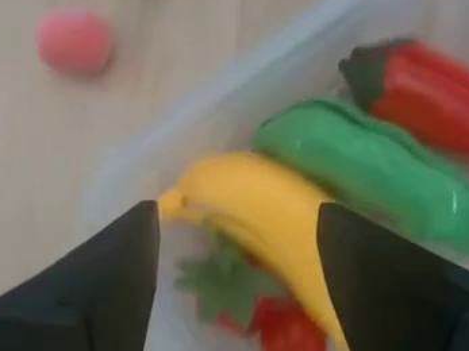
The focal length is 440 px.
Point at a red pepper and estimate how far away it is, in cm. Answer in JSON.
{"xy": [452, 115], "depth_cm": 15.4}
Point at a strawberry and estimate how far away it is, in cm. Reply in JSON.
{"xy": [226, 281], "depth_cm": 15.7}
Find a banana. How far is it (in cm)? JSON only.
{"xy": [262, 223], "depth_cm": 15.5}
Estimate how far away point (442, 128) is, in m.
0.156
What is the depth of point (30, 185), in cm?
20.5
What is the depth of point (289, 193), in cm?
15.4
